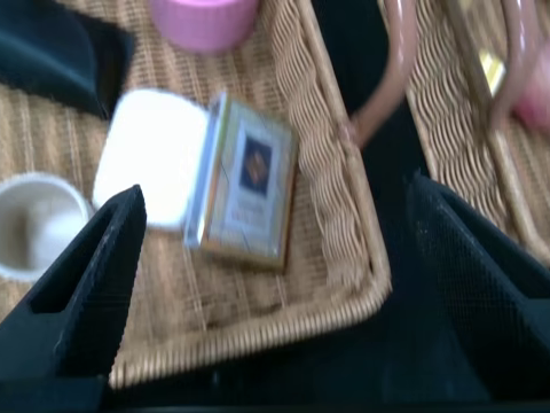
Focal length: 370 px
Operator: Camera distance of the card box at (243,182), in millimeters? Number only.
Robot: 228
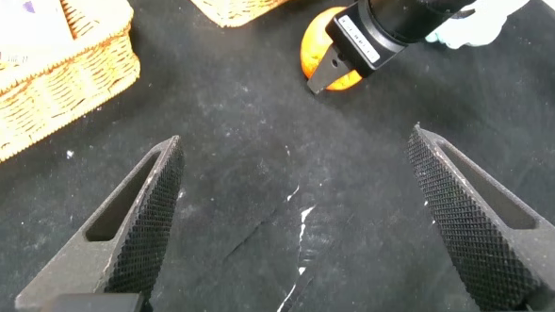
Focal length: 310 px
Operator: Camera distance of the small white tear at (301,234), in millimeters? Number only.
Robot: 250
